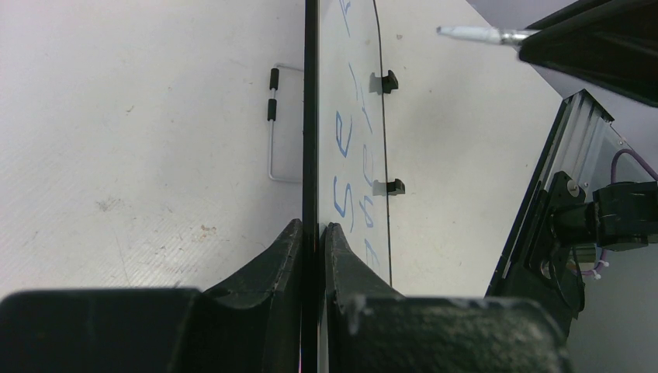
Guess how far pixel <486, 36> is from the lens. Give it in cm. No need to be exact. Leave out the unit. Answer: 20
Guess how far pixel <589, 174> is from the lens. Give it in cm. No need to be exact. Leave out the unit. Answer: 61
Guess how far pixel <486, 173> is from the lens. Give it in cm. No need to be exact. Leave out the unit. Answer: 52
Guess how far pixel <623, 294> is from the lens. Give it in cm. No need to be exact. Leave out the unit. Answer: 58
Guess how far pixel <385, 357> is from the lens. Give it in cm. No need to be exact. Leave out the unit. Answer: 3
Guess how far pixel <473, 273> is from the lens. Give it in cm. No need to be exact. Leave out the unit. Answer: 47
